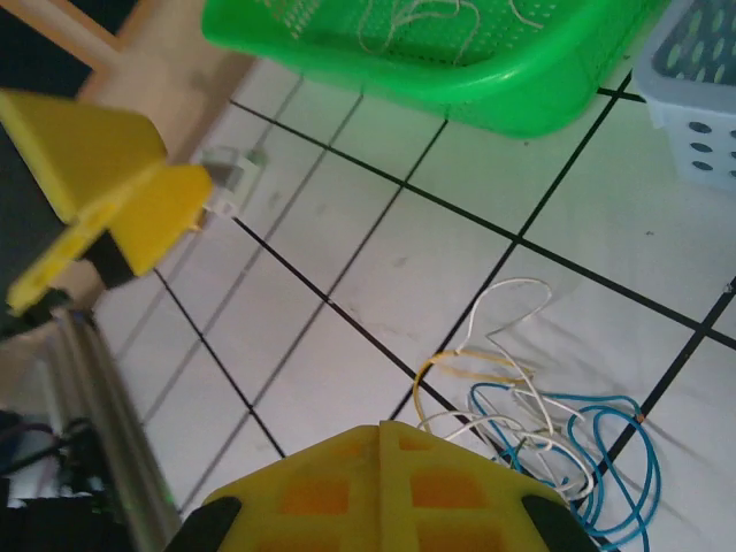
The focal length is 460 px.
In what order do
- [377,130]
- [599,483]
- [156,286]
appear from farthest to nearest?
1. [156,286]
2. [377,130]
3. [599,483]

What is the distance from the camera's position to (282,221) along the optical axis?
392 mm

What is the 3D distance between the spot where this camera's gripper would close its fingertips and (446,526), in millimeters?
36

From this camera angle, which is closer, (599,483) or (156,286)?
(599,483)

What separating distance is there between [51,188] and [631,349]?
231mm

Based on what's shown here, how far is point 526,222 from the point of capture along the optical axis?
0.861 feet

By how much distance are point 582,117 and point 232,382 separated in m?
0.308

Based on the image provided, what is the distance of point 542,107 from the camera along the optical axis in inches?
9.28

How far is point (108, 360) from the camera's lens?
18.95 inches

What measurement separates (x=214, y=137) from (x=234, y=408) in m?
0.320

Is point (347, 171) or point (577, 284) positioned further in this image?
point (347, 171)

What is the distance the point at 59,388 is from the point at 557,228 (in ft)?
1.845

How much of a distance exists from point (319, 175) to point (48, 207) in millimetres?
285

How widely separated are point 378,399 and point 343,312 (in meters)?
0.069

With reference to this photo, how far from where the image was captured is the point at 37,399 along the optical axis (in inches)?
21.66

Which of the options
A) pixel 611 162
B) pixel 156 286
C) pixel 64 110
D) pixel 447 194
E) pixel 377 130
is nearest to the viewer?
pixel 64 110

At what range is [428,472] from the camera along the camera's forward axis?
0.071m

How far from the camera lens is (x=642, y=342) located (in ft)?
0.684

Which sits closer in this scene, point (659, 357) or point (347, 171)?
point (659, 357)

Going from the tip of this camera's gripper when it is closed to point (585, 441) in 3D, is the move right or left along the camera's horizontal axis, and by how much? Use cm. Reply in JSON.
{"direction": "right", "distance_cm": 9.9}

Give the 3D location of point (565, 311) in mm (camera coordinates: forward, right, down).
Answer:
(233, 102, 16)

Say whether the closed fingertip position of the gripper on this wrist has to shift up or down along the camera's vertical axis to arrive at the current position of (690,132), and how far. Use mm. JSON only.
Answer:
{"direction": "up", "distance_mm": 93}

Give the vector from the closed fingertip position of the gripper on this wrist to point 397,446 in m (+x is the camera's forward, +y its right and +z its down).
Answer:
(-0.014, 0.003, -0.006)

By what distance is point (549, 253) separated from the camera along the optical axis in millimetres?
248

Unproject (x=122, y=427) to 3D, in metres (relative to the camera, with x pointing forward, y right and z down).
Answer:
(0.424, -0.231, 0.138)

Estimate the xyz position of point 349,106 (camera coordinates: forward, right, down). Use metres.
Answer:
(0.394, -0.016, -0.151)

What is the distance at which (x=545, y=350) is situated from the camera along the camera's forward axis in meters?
0.232
